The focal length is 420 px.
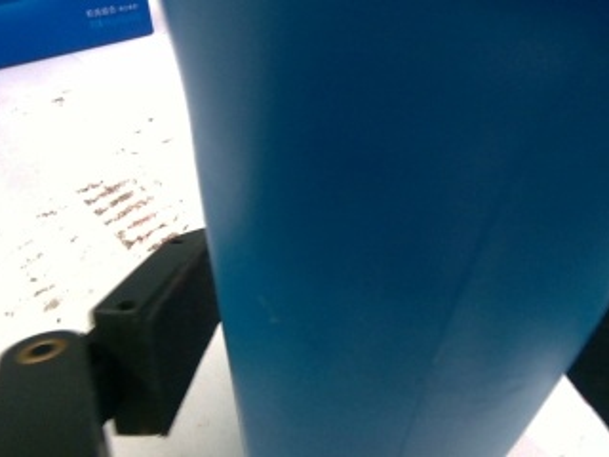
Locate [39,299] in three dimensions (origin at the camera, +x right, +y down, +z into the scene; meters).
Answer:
(-0.115, 0.031, 0.186)

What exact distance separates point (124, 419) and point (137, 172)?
0.678ft

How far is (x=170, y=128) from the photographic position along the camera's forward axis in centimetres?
29.2

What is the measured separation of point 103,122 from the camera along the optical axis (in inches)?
11.57

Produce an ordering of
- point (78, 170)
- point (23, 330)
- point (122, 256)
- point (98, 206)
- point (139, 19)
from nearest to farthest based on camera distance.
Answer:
point (23, 330), point (122, 256), point (98, 206), point (78, 170), point (139, 19)

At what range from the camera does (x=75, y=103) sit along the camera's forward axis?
313mm

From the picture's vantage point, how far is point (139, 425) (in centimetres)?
7.1

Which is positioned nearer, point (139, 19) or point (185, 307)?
point (185, 307)

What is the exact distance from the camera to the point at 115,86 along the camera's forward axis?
33.5 centimetres

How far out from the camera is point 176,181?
9.79 inches

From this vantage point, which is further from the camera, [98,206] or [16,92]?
[16,92]

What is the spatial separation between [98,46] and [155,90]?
0.11 m

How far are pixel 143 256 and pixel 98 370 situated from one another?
0.15 m

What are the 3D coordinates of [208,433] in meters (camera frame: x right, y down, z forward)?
(-0.033, 0.072, 0.147)

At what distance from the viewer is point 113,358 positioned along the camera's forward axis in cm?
6.8

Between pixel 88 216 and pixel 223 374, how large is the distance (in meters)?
0.12

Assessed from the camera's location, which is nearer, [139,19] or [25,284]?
[25,284]

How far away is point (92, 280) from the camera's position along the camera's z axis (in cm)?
19.5

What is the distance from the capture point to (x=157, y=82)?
1.122 ft

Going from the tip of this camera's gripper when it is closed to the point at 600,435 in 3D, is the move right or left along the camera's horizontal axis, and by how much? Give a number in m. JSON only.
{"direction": "right", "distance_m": 0.095}

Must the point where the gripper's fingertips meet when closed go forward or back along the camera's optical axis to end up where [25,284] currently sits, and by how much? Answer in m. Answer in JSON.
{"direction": "forward", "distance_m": 0.081}

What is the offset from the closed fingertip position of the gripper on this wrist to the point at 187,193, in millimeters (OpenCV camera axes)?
(-82, -27, 130)

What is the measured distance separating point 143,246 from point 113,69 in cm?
22.2

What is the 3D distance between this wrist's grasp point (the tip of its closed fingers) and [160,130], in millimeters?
224

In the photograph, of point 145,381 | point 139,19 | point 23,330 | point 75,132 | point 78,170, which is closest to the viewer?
point 145,381

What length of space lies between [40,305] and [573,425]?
221 mm

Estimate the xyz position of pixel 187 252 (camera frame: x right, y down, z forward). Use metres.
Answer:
(-0.024, 0.005, 0.086)
